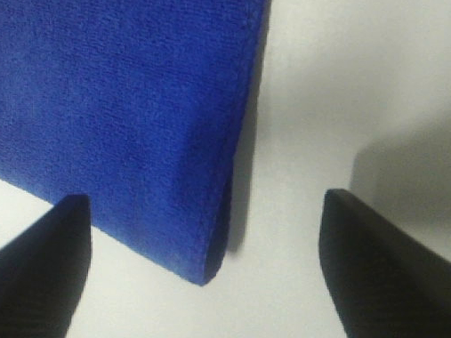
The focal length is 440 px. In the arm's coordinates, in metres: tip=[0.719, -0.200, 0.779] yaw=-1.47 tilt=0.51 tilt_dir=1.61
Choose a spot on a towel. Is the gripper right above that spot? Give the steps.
Towel: pixel (88, 39)
Spot straight below the gripper: (249, 175)
Gap right in the image ≈ -0.063 m
Gap up in the image ≈ 0.040 m
Image right, in the arm's axes = (cos(yaw), sin(yaw)) = (cos(-1.47), sin(-1.47)) = (0.101, -0.995)
Image up, in the arm's axes = (-sin(yaw), cos(yaw)) = (0.995, 0.101)
Move = gap right × image right + gap up × image up = -0.063 × (0.101, -0.995) + 0.040 × (0.995, 0.101) = (0.033, 0.067) m
Goal = tip + move = (0.719, -0.200) + (0.033, 0.067) = (0.752, -0.133) m
Distance to move = √(0.033² + 0.067²) = 0.075 m
Lined up (within 0.02 m)? 0.075 ≥ 0.02, so no
